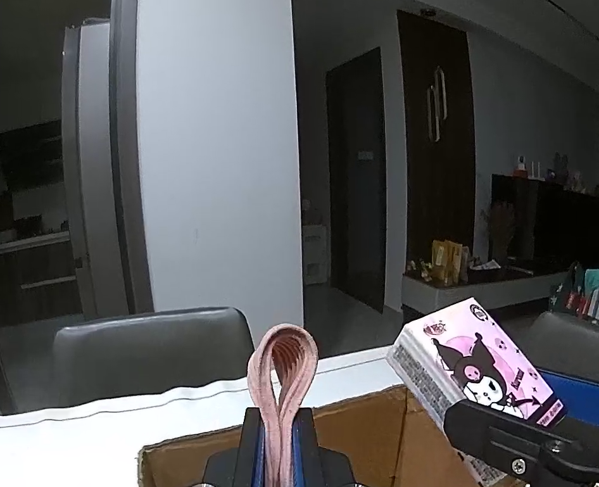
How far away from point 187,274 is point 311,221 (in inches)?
98.33

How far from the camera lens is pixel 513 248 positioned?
9.129 feet

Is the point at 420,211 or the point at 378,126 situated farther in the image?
the point at 378,126

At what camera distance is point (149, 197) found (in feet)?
4.16

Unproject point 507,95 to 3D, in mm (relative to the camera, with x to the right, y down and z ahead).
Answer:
(1733, -1322, 2799)

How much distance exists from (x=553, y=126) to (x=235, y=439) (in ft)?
13.04

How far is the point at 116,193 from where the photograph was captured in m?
1.28

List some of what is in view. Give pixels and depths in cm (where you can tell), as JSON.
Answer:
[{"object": "open cardboard box", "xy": [409, 448], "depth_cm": 30.4}, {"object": "folded pink cloth", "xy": [282, 372]}]

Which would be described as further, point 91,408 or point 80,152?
point 80,152

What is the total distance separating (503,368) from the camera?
0.13m

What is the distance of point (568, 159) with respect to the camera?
3.20m

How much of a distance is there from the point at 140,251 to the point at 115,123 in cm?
47.4

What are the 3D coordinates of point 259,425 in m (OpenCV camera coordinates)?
(-0.011, 0.050, 0.099)

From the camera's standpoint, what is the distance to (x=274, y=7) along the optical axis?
4.358 feet

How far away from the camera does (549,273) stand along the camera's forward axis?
271.6cm

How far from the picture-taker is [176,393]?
0.56 meters

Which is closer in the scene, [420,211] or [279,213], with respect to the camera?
[279,213]

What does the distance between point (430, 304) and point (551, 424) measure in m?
2.35
